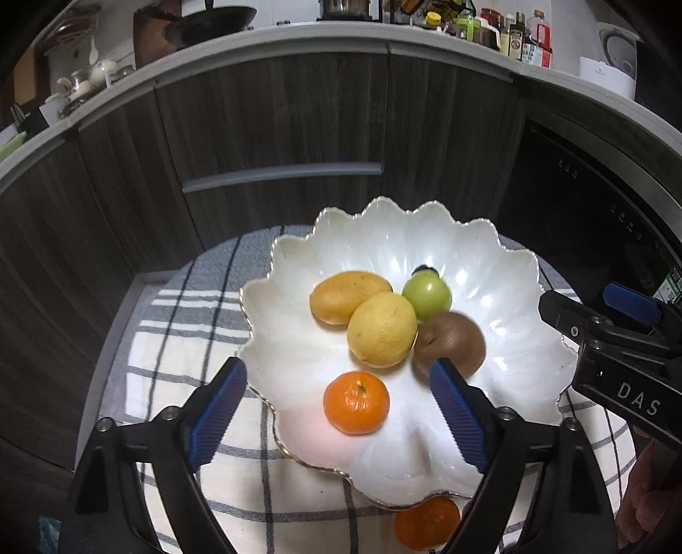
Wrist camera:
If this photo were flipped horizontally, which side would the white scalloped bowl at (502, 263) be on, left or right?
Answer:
Left
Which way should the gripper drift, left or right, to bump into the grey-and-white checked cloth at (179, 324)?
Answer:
Left
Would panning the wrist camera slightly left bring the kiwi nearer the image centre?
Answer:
No
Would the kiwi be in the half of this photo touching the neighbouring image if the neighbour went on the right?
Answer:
Yes
